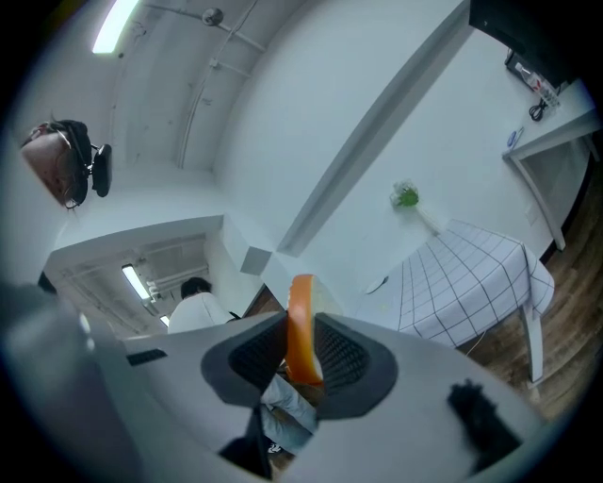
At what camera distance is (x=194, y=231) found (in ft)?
3.941

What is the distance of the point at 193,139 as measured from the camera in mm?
1209

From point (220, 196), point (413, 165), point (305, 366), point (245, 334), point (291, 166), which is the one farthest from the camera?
point (220, 196)

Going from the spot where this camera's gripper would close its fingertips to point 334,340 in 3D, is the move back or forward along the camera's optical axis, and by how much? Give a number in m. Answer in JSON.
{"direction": "back", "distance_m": 0.030}

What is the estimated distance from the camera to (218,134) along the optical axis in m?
1.369

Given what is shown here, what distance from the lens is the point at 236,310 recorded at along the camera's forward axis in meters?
2.016

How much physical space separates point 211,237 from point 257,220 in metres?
1.235

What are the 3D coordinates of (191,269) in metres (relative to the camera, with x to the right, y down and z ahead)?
(-2.044, 0.560, 2.221)

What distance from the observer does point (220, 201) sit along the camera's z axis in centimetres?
141.7

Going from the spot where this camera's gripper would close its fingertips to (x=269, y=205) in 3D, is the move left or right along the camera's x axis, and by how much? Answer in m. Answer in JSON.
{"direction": "left", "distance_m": 0.254}

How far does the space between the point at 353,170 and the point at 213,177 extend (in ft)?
5.698

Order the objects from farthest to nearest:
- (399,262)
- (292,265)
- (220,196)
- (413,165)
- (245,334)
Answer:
(220,196) → (292,265) → (399,262) → (413,165) → (245,334)

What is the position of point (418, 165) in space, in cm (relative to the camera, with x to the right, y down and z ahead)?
(64.7, -40.8, 60.7)

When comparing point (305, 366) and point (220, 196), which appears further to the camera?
point (220, 196)

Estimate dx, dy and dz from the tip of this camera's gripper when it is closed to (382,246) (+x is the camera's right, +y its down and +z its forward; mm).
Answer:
(512, -5, 714)

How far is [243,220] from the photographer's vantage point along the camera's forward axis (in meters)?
1.264

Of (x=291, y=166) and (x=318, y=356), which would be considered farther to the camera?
(x=291, y=166)

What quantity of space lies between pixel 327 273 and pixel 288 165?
2.815 ft

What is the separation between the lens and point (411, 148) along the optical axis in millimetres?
606

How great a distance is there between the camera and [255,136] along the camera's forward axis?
1.089 metres

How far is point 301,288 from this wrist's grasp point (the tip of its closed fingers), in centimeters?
1.6

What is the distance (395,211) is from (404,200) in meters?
0.124

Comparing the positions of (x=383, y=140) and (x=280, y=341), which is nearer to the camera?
(x=280, y=341)

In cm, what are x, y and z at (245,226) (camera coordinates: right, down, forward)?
(-50.8, -10.9, 122.0)

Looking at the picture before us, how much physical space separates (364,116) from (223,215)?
1389 millimetres

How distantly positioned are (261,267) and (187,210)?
2.910 ft

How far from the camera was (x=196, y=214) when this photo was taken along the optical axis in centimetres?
113.7
